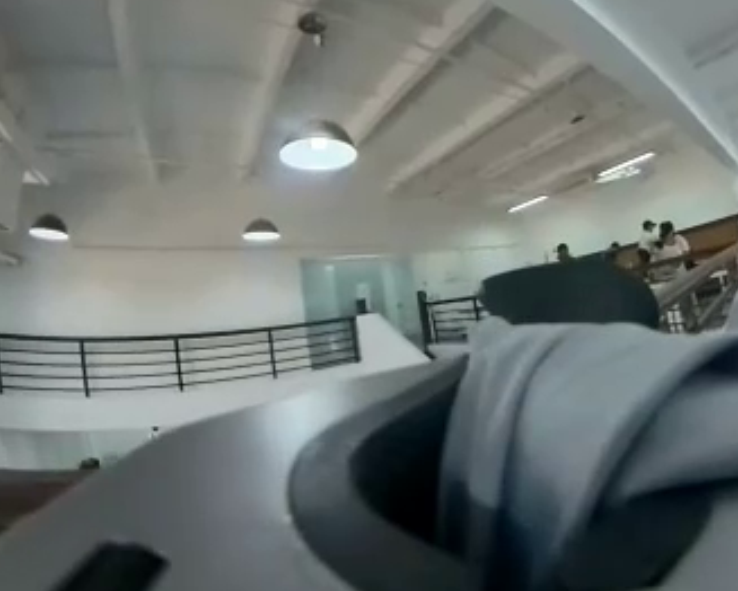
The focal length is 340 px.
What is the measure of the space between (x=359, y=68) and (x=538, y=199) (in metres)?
4.351

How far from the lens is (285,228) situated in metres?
6.134

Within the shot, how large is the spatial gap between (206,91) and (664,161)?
7.372 meters

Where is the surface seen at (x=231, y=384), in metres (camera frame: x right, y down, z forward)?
(-2.180, 1.436, 5.764)

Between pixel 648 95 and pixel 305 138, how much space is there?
90.38 inches

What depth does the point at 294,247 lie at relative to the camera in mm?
6244

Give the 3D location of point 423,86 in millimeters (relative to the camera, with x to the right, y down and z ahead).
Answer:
(540, -2570, 3709)

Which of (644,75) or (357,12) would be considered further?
(357,12)

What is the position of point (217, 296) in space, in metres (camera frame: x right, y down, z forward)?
(-2.419, 0.091, 5.775)

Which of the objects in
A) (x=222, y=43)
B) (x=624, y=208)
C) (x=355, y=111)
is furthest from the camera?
(x=624, y=208)

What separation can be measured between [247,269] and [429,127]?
12.392 ft

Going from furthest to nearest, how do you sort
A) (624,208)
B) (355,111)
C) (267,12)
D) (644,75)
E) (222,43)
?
(624,208) → (355,111) → (222,43) → (267,12) → (644,75)

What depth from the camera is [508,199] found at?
6.349 m

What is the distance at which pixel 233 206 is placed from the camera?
574.2 centimetres

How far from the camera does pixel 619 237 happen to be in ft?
17.085

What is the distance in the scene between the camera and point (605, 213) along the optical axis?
525.2 centimetres

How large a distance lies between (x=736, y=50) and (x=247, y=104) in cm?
645.0

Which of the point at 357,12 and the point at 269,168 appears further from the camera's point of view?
the point at 269,168

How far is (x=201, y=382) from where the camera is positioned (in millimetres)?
5516

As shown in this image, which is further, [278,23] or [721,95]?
[721,95]

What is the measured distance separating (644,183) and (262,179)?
7.049 metres

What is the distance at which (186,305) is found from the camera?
218.85 inches

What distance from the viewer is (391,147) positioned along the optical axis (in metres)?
5.474
